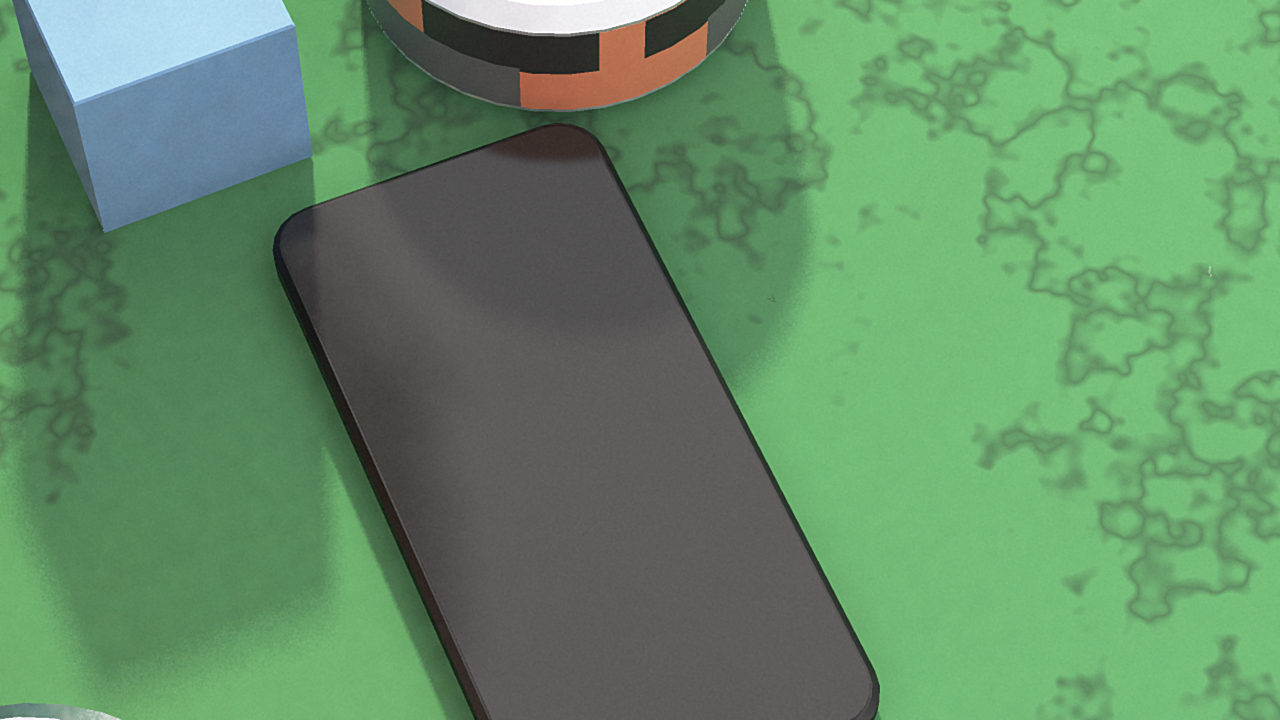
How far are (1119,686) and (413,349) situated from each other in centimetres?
15.0

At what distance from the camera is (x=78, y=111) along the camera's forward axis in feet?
1.97

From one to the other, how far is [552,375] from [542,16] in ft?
0.24

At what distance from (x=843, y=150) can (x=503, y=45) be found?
0.244 feet

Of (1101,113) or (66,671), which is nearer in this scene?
(66,671)

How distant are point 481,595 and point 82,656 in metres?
0.07

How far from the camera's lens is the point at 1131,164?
649 mm

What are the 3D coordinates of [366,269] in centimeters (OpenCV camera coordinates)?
(-5.4, -1.8, 62.4)

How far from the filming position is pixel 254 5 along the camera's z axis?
0.61m

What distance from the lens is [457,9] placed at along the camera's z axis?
24.69 inches

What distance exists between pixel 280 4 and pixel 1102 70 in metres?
0.17

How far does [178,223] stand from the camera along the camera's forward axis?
638 millimetres

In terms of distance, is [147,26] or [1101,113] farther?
[1101,113]

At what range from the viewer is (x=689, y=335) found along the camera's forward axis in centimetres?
61.7

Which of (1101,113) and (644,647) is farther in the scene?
(1101,113)

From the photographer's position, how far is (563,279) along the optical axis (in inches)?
24.52

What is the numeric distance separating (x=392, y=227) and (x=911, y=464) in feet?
0.37

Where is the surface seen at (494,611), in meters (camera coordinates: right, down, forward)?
(-0.027, 0.047, 0.586)

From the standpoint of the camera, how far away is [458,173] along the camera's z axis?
0.64 m

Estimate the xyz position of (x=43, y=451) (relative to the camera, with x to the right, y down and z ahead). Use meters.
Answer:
(-0.115, 0.018, 0.611)

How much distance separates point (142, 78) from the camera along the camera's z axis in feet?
1.97
